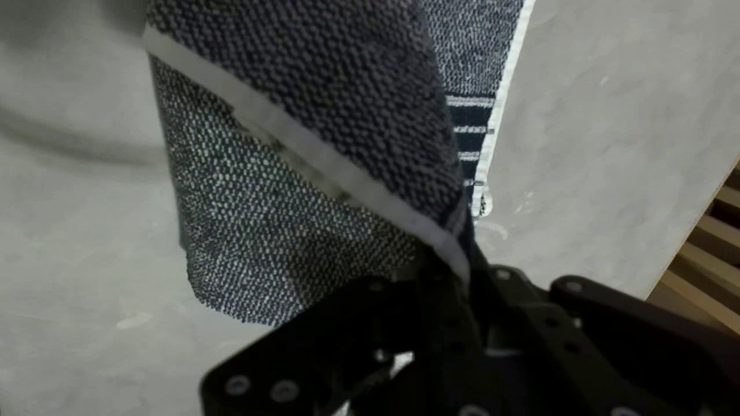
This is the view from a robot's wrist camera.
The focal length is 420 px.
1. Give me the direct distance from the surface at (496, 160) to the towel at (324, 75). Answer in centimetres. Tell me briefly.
Somewhere around 24.8 cm.
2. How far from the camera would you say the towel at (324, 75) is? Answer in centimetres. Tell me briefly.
Its depth is about 12.2 cm.
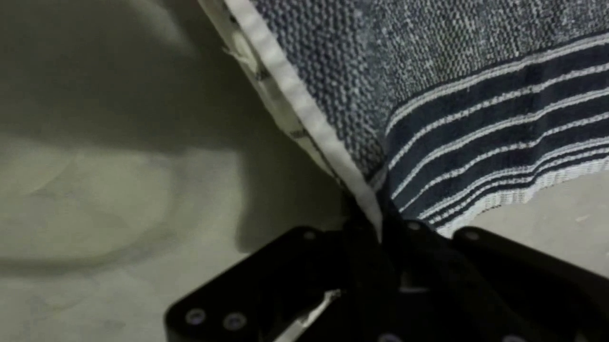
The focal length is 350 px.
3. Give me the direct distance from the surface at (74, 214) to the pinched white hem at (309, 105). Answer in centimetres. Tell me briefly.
Somewhere around 15.2 cm.
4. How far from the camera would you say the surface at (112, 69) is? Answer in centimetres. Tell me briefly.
Its depth is about 17.0 cm.
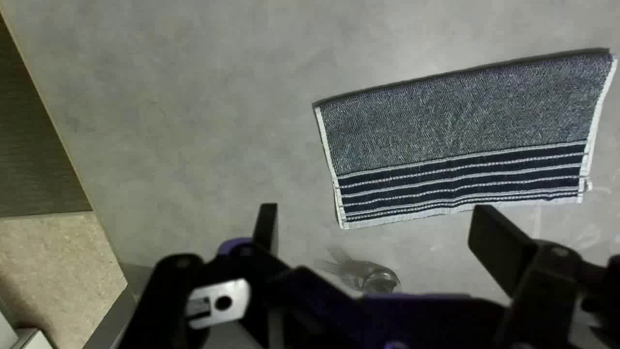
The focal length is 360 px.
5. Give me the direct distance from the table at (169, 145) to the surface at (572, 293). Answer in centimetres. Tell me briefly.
Somewhere around 62.7 cm.
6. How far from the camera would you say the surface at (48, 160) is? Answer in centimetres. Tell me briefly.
Its depth is about 144.5 cm.
